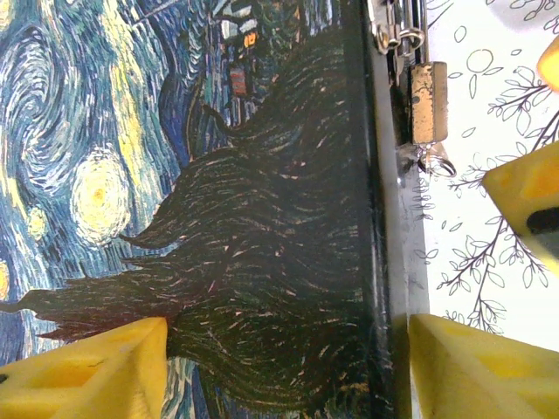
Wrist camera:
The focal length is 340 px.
Tell the distance of the fingers tips to the painted blue box at 175,175.
6 cm.
